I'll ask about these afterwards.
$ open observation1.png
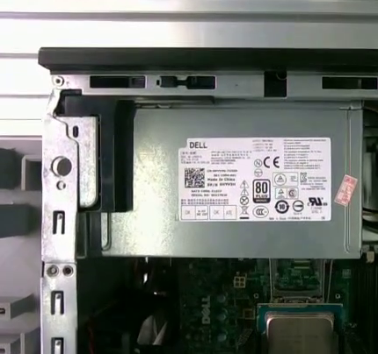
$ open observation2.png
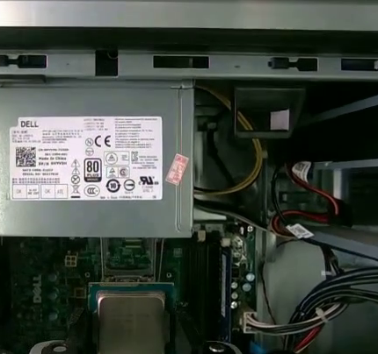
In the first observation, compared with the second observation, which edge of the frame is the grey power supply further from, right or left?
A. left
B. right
A

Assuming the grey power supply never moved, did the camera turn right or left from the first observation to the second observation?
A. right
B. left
A

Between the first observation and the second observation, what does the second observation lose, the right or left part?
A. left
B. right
A

